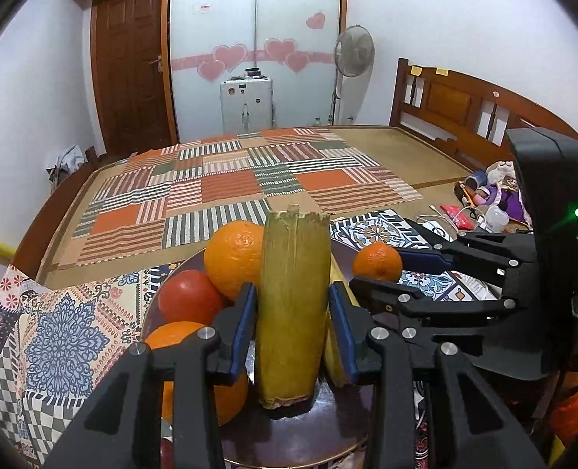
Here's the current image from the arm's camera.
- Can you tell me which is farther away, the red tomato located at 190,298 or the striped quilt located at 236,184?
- the striped quilt
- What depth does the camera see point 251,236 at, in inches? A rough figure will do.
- 6 inches
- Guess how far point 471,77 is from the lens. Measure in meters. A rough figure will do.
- 0.74 meters
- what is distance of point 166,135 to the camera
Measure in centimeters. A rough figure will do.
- 213 centimeters
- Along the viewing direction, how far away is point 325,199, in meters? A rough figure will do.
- 0.66 meters
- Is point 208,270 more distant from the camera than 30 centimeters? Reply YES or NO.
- NO
